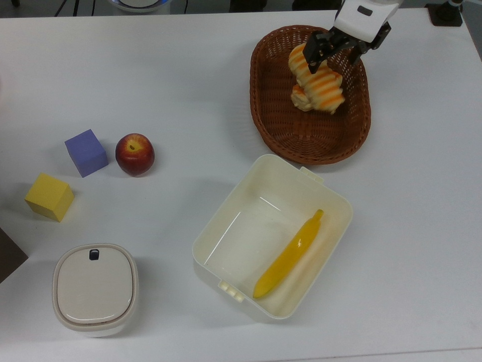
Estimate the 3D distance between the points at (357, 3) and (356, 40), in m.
0.137
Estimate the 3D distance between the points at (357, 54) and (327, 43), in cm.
7.7
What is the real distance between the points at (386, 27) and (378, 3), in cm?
14.2
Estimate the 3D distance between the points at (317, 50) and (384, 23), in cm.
12.5
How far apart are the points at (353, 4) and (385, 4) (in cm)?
4.6
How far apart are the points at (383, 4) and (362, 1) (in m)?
0.030
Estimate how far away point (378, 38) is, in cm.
80.2
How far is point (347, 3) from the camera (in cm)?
66.3
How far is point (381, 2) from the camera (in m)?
0.656
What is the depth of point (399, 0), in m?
0.658
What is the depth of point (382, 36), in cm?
80.0
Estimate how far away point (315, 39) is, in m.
0.772
